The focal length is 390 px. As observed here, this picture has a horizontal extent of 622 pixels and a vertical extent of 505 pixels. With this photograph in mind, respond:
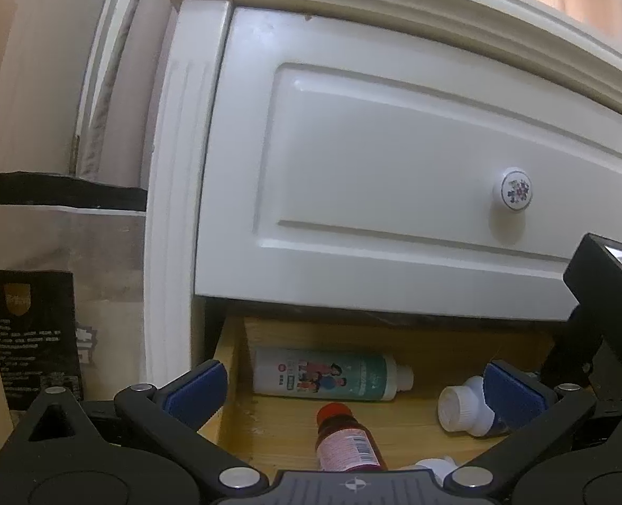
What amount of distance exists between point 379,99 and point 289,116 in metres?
0.057

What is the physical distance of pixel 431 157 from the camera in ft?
0.791

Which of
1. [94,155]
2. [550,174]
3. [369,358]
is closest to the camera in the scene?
[550,174]

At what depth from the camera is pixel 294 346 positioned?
380 millimetres

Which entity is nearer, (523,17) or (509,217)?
(523,17)

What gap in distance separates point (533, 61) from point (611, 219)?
0.150 meters

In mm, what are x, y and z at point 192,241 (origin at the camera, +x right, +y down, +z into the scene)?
(-73, -7, 236)

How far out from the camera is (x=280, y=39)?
220 millimetres

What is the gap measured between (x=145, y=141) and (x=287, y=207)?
0.512m

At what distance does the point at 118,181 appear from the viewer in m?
0.652

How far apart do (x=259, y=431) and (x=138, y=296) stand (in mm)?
205

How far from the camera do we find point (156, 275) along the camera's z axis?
0.774ft

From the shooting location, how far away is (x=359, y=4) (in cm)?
20.6

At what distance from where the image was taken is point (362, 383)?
351 mm

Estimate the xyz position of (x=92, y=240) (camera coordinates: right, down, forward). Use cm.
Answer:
(-21.9, -1.4, 35.1)

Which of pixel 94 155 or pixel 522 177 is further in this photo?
pixel 94 155

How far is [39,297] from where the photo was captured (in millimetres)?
343

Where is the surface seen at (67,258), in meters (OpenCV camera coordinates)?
(-0.251, 0.004, 0.350)

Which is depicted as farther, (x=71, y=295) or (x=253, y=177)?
(x=71, y=295)

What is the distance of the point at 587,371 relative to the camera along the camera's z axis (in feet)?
0.691

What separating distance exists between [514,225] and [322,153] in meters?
0.144

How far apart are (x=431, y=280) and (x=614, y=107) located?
224 millimetres

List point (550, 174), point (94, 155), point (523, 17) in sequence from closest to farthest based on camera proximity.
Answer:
point (523, 17) → point (550, 174) → point (94, 155)
